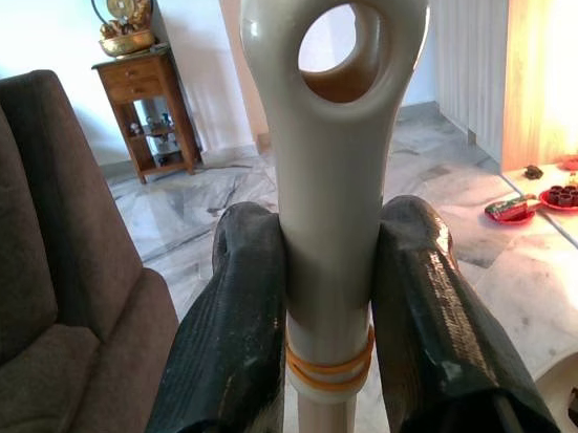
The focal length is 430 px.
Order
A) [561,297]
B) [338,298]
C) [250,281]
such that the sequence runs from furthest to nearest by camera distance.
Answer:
[561,297], [338,298], [250,281]

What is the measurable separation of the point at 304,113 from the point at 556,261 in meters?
1.334

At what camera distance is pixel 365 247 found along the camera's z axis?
3.28 inches

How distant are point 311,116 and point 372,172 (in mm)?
16

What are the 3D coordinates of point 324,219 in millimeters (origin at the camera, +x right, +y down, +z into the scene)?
(6, 1, 77)

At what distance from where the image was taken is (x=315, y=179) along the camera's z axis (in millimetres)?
72

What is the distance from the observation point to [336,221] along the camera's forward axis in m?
0.077

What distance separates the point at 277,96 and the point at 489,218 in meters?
1.496

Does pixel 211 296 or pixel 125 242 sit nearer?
pixel 211 296

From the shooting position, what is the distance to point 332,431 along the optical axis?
0.125 meters

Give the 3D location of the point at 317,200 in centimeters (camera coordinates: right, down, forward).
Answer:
(0.5, -0.3, 7.5)

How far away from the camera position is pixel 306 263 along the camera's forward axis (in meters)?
0.085

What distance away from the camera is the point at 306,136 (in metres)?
0.068

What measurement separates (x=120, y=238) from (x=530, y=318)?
37.12 inches

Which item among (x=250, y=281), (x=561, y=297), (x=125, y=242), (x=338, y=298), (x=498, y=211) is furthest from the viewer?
(x=498, y=211)

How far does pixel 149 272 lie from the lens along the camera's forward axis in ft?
2.723

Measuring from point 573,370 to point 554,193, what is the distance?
1.102 m

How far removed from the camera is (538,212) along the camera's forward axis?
1361 millimetres

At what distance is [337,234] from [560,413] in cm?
52.3

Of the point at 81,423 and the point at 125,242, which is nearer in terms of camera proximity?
the point at 81,423

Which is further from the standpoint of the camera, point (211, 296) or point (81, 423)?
point (81, 423)

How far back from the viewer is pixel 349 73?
0.078 m

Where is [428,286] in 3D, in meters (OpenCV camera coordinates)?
(0.022, 0.011, 0.067)
